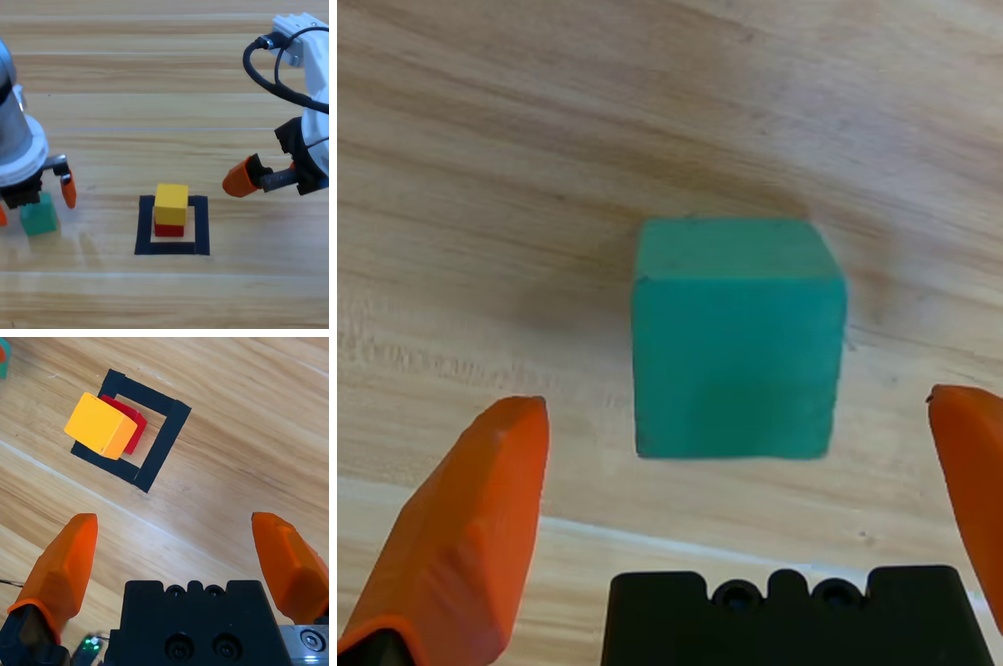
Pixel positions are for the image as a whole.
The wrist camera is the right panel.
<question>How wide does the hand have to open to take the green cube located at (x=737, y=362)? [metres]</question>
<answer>0.040</answer>
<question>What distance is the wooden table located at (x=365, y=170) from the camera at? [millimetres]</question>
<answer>149</answer>
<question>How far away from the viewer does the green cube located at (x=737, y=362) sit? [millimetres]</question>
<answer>129</answer>
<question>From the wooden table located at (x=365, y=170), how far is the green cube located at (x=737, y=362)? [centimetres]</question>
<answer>9.5</answer>
